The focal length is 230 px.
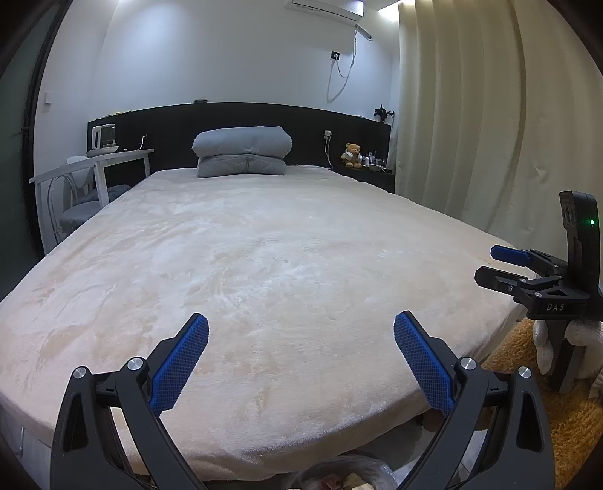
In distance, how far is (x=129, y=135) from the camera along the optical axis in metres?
1.373

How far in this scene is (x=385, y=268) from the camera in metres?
0.420

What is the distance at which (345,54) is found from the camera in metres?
1.729

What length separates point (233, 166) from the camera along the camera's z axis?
4.696 ft

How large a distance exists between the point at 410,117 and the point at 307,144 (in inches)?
40.37

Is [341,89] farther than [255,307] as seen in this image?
Yes

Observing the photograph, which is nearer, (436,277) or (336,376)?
(336,376)

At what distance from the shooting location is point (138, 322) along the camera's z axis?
227 mm

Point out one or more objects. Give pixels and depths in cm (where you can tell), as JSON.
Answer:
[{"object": "orange shaggy rug", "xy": [573, 422]}, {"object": "folded grey quilt", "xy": [241, 151], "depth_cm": 141.7}, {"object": "cream plush cover", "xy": [264, 264], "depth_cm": 41.0}, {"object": "curtains", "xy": [490, 113]}, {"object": "teddy bear", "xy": [352, 155], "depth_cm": 208.3}]

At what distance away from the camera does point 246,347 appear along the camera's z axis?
9.52 inches

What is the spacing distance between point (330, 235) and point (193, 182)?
1016mm

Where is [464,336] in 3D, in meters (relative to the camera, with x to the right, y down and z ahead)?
(0.259, 0.135, 0.289)

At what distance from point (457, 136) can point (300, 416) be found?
2019 millimetres

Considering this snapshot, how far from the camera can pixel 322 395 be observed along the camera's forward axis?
0.210 meters

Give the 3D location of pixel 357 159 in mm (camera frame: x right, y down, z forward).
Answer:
(537, -909, 2130)

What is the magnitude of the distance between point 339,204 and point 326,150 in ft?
4.836

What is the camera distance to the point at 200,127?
63.40 inches

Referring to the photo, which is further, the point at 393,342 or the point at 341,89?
the point at 341,89
